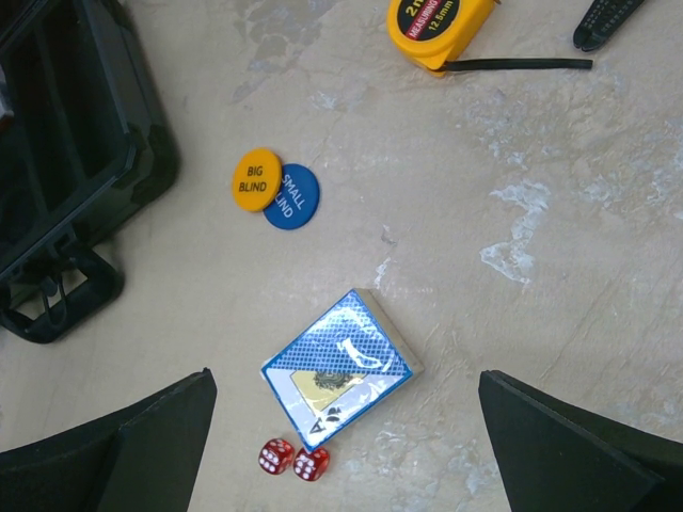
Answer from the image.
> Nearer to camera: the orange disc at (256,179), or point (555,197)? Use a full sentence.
Comparing the orange disc at (256,179) and point (555,197), the smaller distance from the camera belongs to point (555,197).
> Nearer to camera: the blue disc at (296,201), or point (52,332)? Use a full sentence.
Comparing the blue disc at (296,201) and point (52,332), the smaller distance from the camera belongs to the blue disc at (296,201).
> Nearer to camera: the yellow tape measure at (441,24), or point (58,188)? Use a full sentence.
Comparing the yellow tape measure at (441,24) and point (58,188), the smaller distance from the camera belongs to the yellow tape measure at (441,24).
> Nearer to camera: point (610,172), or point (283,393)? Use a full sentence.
Comparing point (610,172) and point (283,393), the smaller distance from the camera belongs to point (610,172).
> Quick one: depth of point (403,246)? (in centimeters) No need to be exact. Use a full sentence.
The distance from the camera to point (403,246) comes out to 30 cm.
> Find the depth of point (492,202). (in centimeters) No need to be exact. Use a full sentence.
The estimated depth of point (492,202) from the camera is 28 cm.
